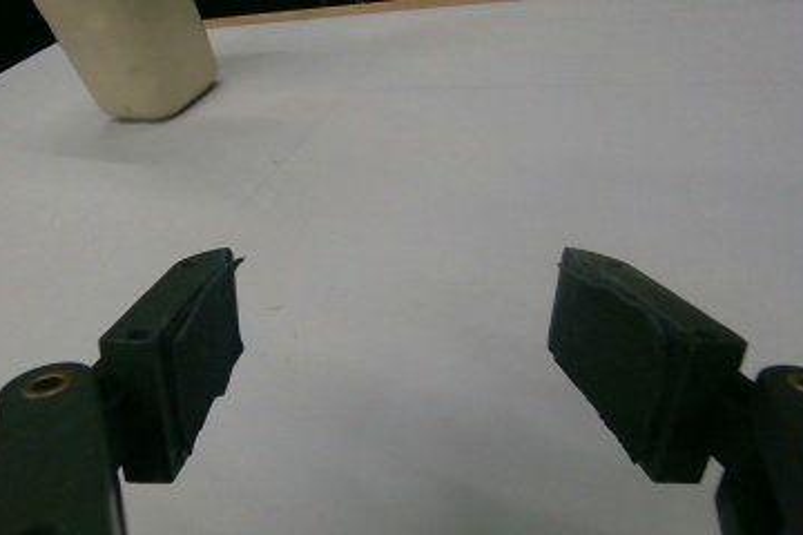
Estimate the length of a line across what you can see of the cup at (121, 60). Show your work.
Actual size ≈ 10.0 cm
Edge pixels: (70, 60), (215, 60)
Size in pixels = 215 − 70 = 145 px
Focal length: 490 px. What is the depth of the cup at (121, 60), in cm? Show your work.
Distance = focal length × actual size / size in pixels = 490 × 10.0 / 145 = 33.8 cm
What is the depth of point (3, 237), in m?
0.285
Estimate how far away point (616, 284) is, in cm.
8.3
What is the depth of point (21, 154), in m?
0.373
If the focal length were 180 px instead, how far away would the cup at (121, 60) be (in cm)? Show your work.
Distance = focal length × actual size / size in pixels = 180 × 10.0 / 145 = 12.4 cm
